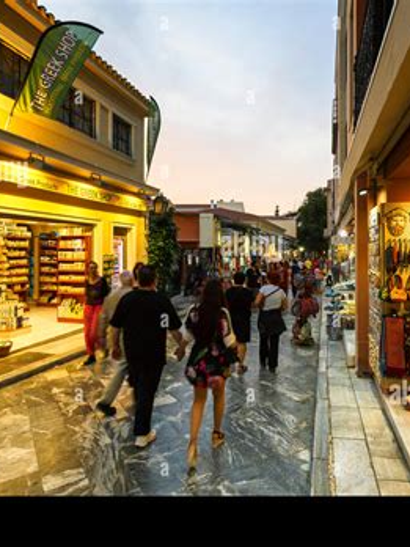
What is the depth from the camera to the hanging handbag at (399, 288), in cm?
457.0
